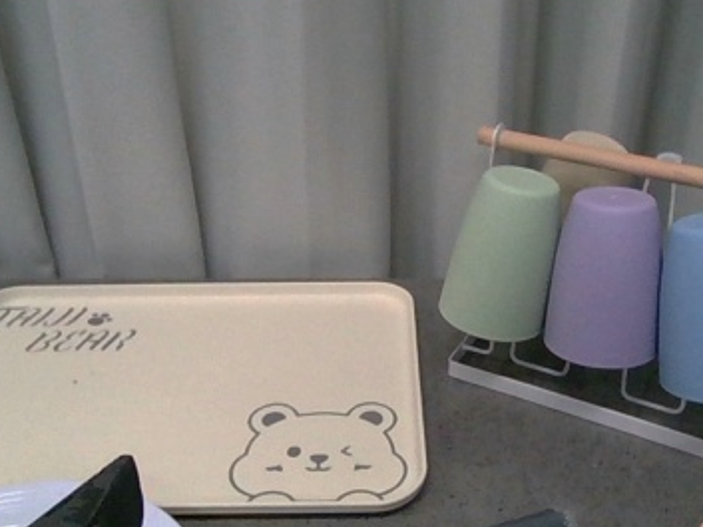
Give me the depth of the point at (367, 56). Roughly is fine. Use a full sentence.
Answer: The range from the camera to the point at (367, 56) is 67 centimetres.
Is the distance from the camera to the point at (271, 275) greater than the distance to the point at (580, 229)?
Answer: yes
Estimate the distance that separates the point at (289, 518) and the point at (536, 468). Roughly is fine. Use a full sentence.
Answer: Measured point to point, the point at (289, 518) and the point at (536, 468) are 17 centimetres apart.
